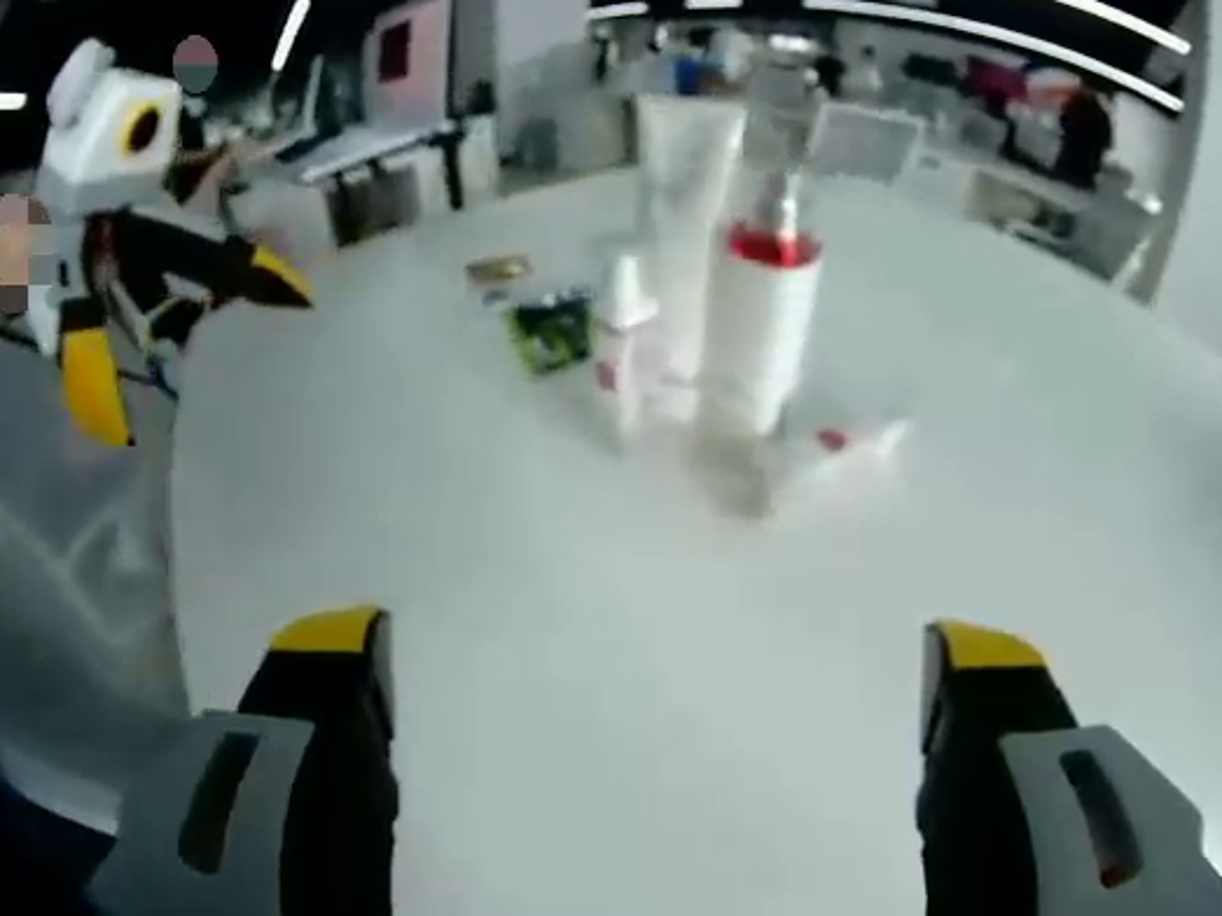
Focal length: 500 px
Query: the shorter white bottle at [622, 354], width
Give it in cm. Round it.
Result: 3 cm
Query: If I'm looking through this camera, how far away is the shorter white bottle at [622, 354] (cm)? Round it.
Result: 24 cm
